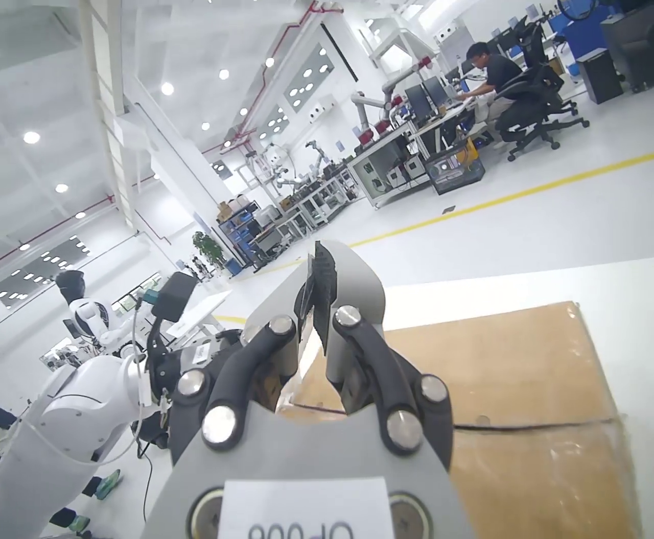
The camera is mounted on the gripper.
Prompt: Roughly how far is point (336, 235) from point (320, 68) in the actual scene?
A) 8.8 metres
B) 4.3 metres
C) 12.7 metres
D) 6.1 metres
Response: B

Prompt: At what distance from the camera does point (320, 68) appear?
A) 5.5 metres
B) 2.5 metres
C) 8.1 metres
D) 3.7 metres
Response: A

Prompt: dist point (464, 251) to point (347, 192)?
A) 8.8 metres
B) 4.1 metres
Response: B

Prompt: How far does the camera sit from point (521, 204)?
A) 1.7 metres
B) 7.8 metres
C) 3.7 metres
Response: A

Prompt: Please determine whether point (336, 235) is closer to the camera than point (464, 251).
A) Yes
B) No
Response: B

